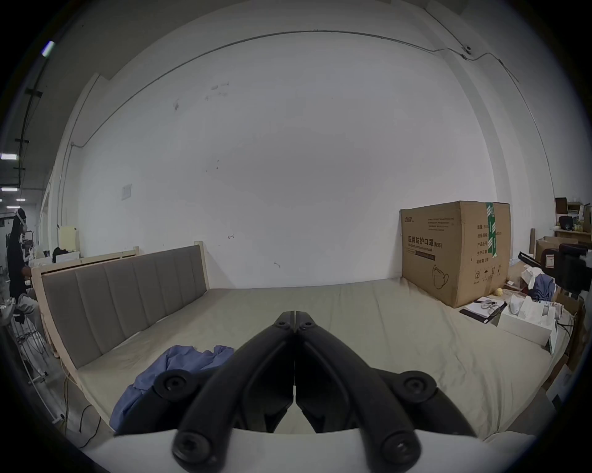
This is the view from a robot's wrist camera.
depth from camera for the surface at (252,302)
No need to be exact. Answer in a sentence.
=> The distance between the lens and the surface at (252,302) is 97 centimetres.
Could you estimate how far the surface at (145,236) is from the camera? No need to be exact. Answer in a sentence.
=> Relative to the camera, the surface at (145,236) sits at a depth of 130 centimetres.
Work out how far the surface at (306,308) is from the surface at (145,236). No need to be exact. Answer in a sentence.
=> Going straight from the surface at (306,308) to the surface at (145,236) covers 164 centimetres.
